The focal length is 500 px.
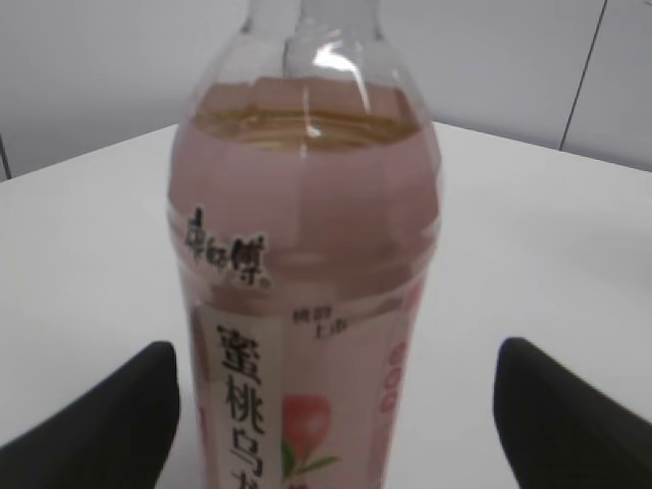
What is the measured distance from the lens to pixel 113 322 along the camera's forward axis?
27.4 centimetres

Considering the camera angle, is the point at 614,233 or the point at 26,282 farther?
the point at 614,233

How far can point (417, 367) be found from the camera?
11.26 inches

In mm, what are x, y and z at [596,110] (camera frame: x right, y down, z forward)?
(323, -145, 608)

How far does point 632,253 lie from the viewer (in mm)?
435

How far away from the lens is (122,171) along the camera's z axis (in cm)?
41.5

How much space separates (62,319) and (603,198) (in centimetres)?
51.0

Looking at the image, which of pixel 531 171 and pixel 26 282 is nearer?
pixel 26 282

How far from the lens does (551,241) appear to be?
437 millimetres

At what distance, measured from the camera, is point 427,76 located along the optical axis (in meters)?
0.693

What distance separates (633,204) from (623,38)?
19.1 centimetres

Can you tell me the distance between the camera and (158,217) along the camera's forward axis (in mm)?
368

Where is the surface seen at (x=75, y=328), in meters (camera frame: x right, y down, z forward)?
(-0.133, 0.051, 0.265)

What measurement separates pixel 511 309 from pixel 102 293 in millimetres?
265

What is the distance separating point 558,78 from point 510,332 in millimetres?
418

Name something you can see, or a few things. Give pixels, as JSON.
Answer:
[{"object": "bottle", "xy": [306, 265]}]

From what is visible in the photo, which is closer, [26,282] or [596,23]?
[26,282]

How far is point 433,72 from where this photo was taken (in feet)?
2.254
